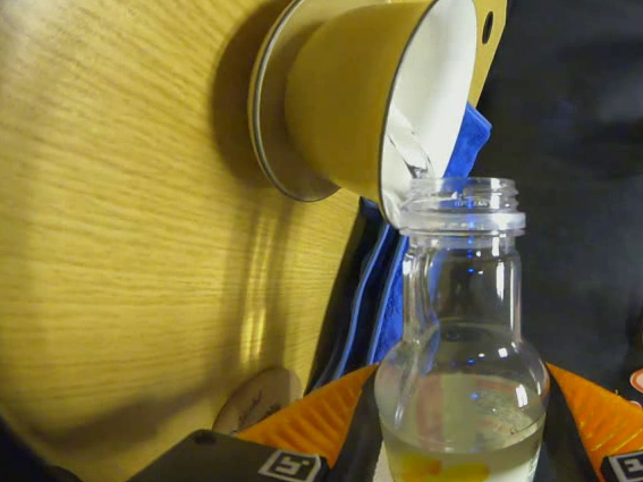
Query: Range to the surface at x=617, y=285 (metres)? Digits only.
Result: 0.343
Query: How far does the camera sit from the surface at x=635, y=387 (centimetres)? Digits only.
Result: 30.0
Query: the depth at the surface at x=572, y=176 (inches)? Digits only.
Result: 16.0
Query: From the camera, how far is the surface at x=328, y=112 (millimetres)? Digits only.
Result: 74
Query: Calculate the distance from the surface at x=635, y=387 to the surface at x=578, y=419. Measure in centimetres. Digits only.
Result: 41.7
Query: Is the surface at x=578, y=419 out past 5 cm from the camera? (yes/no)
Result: Yes.
